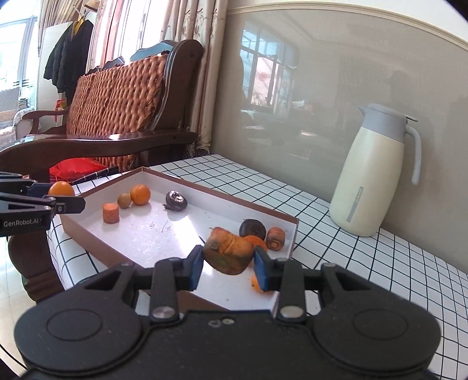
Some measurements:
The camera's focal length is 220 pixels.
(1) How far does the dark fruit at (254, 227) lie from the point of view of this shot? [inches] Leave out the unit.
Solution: 12.9
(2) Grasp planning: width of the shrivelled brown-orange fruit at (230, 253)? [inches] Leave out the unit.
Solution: 1.2
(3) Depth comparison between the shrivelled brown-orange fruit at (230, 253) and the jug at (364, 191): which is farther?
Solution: jug
